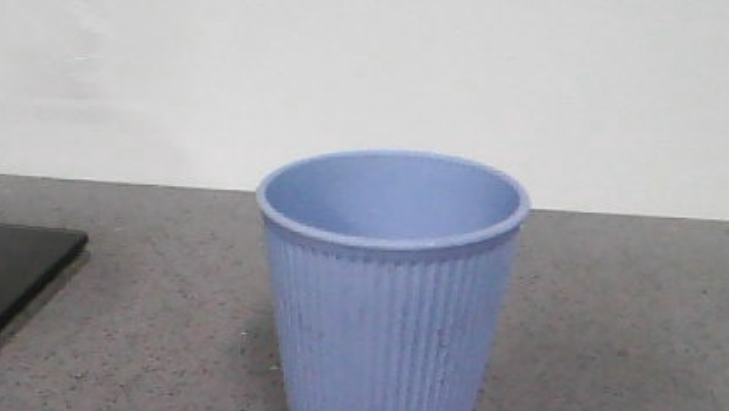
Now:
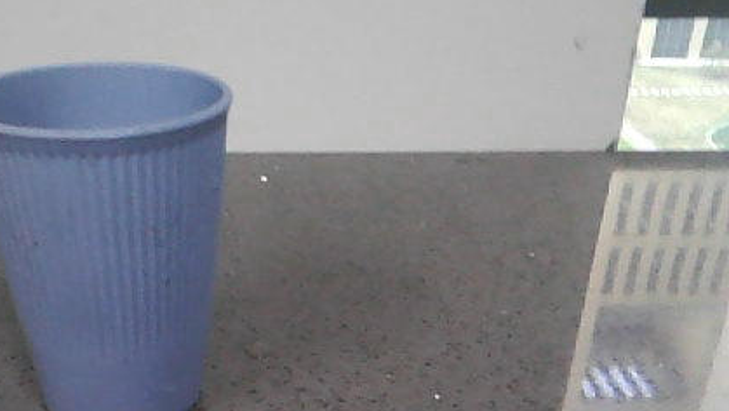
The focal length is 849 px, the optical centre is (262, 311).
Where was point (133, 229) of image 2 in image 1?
[419, 330]
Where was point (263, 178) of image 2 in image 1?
hidden
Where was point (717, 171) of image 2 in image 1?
out of view
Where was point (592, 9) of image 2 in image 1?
out of view
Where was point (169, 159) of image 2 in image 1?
[465, 267]
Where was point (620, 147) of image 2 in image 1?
out of view
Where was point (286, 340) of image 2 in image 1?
out of view
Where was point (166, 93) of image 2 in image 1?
[449, 181]
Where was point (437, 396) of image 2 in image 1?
out of view
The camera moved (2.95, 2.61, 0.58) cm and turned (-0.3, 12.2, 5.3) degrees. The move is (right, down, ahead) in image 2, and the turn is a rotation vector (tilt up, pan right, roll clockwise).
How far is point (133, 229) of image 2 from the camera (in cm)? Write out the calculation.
In image 1: (419, 330)
Lens distortion: small
Without the rotation = (419, 330) rotated by (0.3, -12.2, -5.3) degrees = (238, 319)
Disparity in x = 238 - 133 = 105 px
Pixels from centre = 238 - 262 = -24 px
Depth = (focal length * move right - pixels from centre * move ahead) / disparity = (849 * 2.95 - (-24) * 0.58) / 105 = (2504.55 - (-13.92)) / 105 = 2518.47 / 105 = 24.0 cm
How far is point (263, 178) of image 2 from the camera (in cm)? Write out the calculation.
In image 1: hidden, so can't triangulate
Estimated depth: about 50.3 cm
